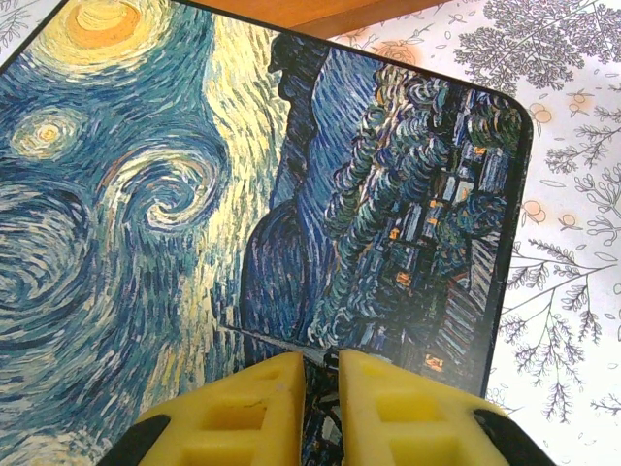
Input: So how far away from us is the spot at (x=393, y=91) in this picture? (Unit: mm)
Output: 134mm
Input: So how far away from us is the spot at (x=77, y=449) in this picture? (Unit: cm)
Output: 8.8cm
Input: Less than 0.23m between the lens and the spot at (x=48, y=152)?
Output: Yes
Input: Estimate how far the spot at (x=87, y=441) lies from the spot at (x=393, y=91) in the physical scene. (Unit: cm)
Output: 13.7cm
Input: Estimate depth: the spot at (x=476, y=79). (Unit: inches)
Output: 9.5in
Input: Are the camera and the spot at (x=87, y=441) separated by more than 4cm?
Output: Yes
